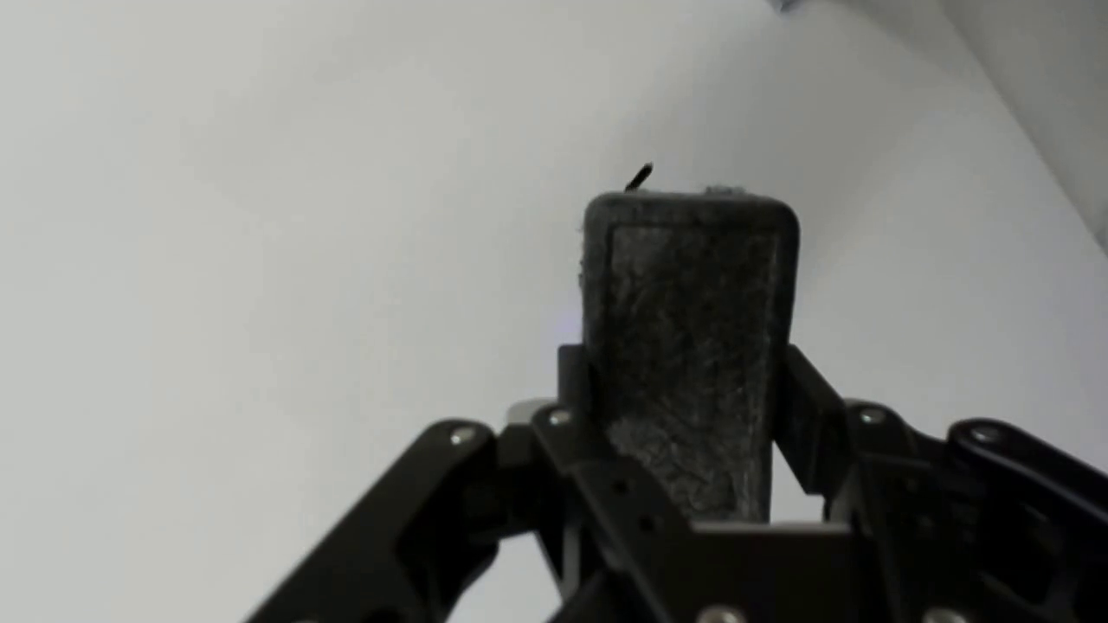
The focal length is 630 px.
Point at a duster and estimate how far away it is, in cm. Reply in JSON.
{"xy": [692, 285], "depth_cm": 14.9}
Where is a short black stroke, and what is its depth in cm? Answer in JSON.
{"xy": [640, 176], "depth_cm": 32.0}
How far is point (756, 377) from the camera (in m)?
0.152
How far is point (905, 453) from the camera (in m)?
0.111
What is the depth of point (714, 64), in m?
0.344
